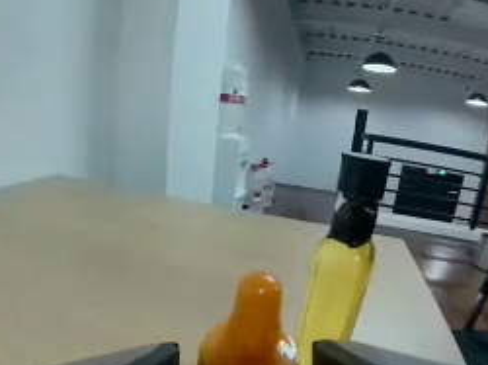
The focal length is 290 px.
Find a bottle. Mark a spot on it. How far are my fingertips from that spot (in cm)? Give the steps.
Where the fingertips would meet: pixel (255, 328), depth ≈ 11.0 cm
Bottle: pixel (338, 280), depth ≈ 19.5 cm
Ahead = object depth - fingertip depth = 19.5 - 11.0 = 8.5 cm
Right of the fingertips ≈ 6.4 cm
Down from the fingertips ≈ 0.8 cm
Total distance = √(ahead² + right² + down²) = √(8.5² + 6.4² + 0.8²) = 10.7 cm
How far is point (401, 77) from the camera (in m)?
4.397
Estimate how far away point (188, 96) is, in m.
1.160
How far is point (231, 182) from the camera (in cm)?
190.0
